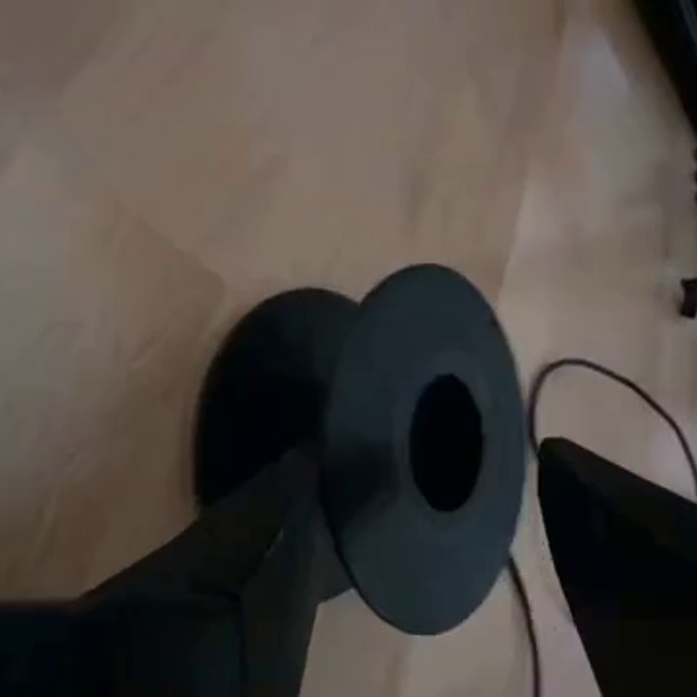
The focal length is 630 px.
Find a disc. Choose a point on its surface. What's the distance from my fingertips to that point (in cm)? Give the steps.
Where the fingertips would meet: pixel (435, 463), depth ~ 11.0 cm
Disc: pixel (423, 432), depth ~ 12.1 cm
Forward = object depth - fingertip depth = 12.1 - 11.0 = 1.1 cm
Right of the fingertips ~ -0.1 cm
Down from the fingertips ~ -0.4 cm
Distance = sqrt(forward**2 + right**2 + down**2) = sqrt(1.1**2 + (-0.1)**2 + (-0.4)**2) = 1.2 cm
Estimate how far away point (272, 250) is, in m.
0.14
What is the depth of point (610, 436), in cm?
25.5
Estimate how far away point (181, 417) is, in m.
0.12
